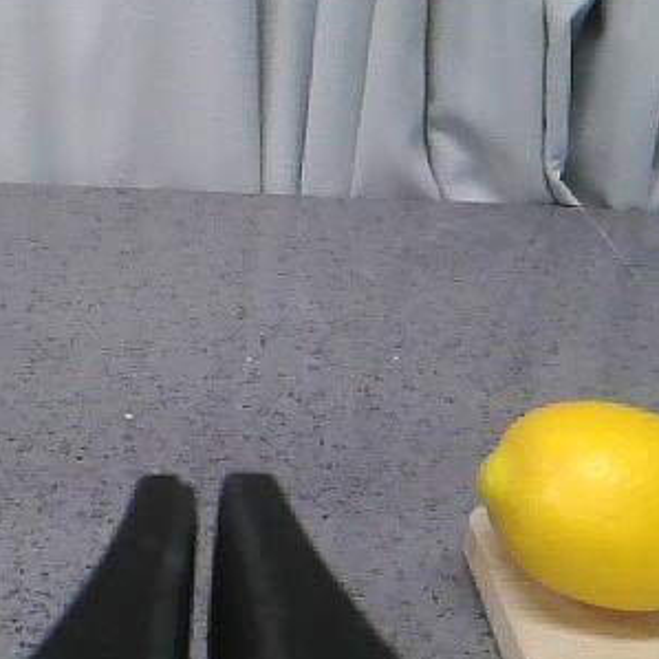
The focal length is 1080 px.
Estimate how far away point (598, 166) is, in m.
0.699
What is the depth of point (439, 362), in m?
0.529
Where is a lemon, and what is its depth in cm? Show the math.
Position in the image: (616, 505)
Edges: (617, 404), (617, 607)
Apparent size = 607 − 404 = 203 px
True size ≈ 6.1 cm
Depth = focal length × true size ÷ apparent size = 1080 × 6.1 ÷ 203 = 32.5 cm
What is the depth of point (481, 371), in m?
0.524
